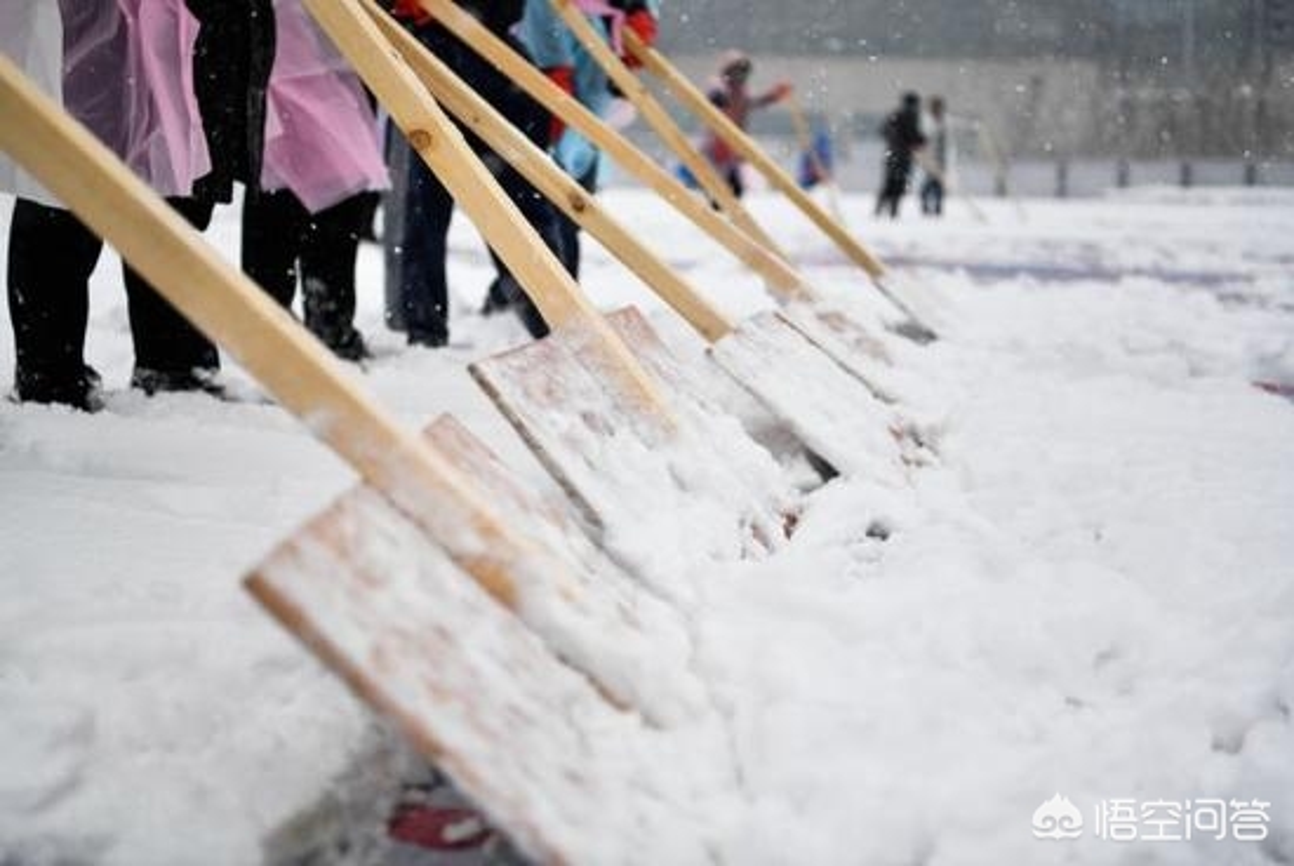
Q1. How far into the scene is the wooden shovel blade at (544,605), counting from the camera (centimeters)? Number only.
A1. 167.4

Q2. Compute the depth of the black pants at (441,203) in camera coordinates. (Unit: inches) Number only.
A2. 147.4

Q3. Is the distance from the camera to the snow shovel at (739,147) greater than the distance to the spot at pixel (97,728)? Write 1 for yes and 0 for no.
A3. 1

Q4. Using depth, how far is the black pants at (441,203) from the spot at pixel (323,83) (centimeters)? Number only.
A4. 61.5

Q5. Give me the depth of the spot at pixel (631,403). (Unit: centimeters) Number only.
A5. 210.9

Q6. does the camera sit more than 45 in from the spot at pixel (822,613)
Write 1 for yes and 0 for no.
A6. 1

